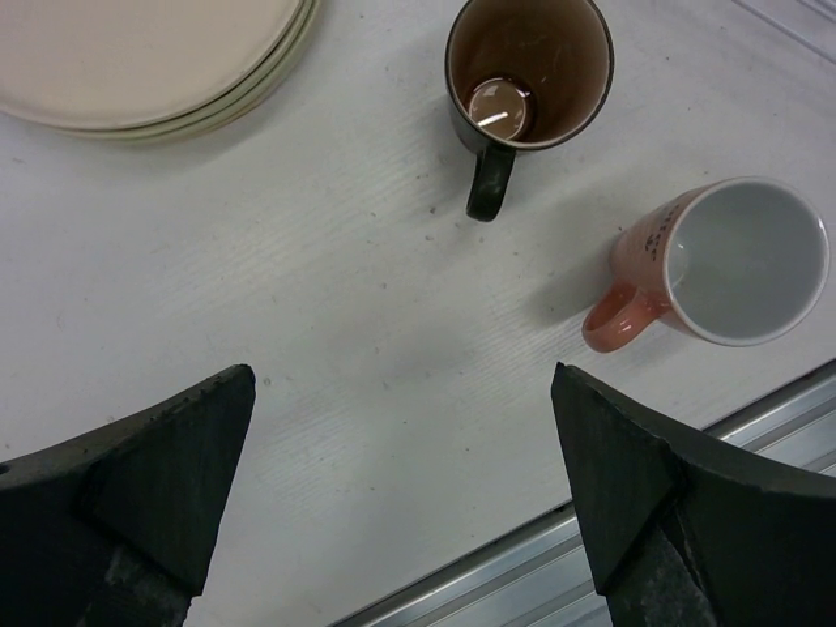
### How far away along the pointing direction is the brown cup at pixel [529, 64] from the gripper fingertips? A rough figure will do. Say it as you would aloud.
eighteen centimetres

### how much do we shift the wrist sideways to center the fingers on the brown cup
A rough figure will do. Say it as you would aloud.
right: six centimetres

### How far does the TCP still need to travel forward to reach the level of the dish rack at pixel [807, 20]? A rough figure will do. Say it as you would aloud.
twenty-three centimetres

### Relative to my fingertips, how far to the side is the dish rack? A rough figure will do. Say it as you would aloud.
right: twenty-two centimetres

